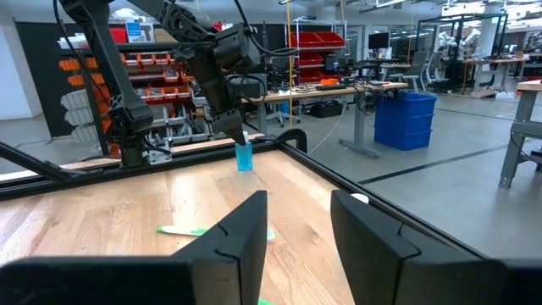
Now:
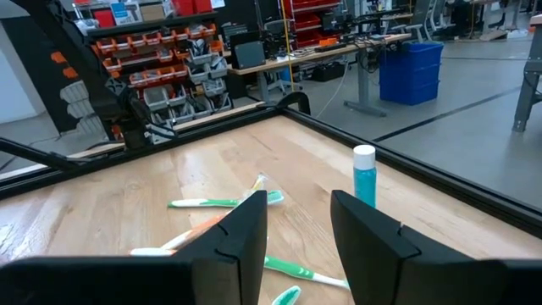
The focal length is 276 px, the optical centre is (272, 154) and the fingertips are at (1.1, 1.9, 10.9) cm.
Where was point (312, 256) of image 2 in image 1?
[298, 300]
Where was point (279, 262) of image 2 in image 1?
[264, 303]
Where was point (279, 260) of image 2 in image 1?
[264, 301]
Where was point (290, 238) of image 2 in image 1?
[278, 278]
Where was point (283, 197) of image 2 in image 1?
[274, 235]
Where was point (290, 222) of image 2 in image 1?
[279, 261]
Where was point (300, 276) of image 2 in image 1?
out of view
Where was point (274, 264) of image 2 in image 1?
[261, 303]
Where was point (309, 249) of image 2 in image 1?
[295, 292]
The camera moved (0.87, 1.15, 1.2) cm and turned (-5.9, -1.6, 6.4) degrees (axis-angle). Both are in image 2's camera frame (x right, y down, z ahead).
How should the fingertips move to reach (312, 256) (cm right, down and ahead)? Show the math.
In image 1: (298, 300)
Lens distortion: small
Corrected for the turn = (298, 300) rotated by (5.9, 1.6, -6.4) degrees = (318, 262)
Disparity in x = 318 − 312 = 6 px, too small to triangulate
Depth ≈ 29.1 cm
Right of the camera = (x − centre x) × depth / focal length = (312 − 272) × 29.1 / 276 = 4.2 cm
Down from the camera = (y − centre y) × depth / focal length = (256 − 154) × 29.1 / 276 = 10.8 cm
From the fingertips = (right, down, depth) − fingertips = (4.2, 10.8, 29.1) − (1.1, 1.9, 10.9) = (3.1, 8.9, 18.2) cm
Would closing now pinch that exact spot? no
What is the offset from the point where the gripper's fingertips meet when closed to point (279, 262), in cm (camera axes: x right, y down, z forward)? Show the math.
In image 1: (264, 303)
Lens distortion: small
Corrected for the turn = (264, 303) rotated by (5.9, 1.6, -6.4) degrees = (286, 268)
Disparity in x = 286 − 279 = 7 px, too small to triangulate
Depth ≈ 28.2 cm
Right of the camera = (x − centre x) × depth / focal length = (279 − 272) × 28.2 / 276 = 0.7 cm
Down from the camera = (y − centre y) × depth / focal length = (262 − 154) × 28.2 / 276 = 11.0 cm
From the fingertips = (right, down, depth) − fingertips = (0.7, 11.0, 28.2) − (1.1, 1.9, 10.9) = (-0.4, 9.1, 17.3) cm
Would closing now pinch that exact spot? no
